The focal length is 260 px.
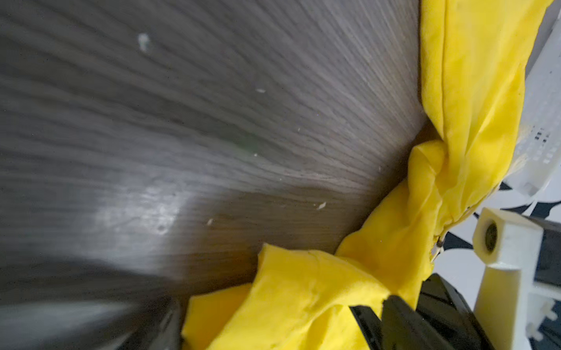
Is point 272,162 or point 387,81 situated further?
point 387,81

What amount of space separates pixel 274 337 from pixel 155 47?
0.112m

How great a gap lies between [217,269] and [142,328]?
3.7 centimetres

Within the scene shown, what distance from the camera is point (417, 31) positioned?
0.141 metres

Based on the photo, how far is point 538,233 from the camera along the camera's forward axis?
153mm

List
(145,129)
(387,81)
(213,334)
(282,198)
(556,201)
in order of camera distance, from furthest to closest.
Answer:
(556,201) > (387,81) > (282,198) > (213,334) > (145,129)

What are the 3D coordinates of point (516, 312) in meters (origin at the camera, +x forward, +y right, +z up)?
(0.157, 0.137, -0.075)

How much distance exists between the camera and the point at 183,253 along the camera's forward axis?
3.64 inches

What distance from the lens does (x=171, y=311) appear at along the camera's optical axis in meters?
0.087

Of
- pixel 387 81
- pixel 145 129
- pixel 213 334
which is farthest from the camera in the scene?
pixel 387 81

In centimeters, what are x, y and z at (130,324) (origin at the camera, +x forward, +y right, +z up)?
(9.0, -5.0, -4.7)

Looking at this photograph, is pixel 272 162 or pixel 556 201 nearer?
pixel 272 162

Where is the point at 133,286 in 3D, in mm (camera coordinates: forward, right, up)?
(84, -46, -33)

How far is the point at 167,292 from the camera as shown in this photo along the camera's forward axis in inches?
3.76

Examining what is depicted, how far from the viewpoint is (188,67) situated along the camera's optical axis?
0.218 feet

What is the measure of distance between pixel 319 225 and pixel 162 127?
11.2cm

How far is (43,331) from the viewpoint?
7.1cm

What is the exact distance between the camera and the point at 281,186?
4.56 inches

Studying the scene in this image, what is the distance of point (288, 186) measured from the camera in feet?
0.394

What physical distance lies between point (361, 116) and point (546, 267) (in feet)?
0.441

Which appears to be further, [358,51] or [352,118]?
[352,118]

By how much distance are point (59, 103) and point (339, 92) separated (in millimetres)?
97

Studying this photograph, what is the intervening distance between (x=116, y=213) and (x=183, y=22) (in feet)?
0.160
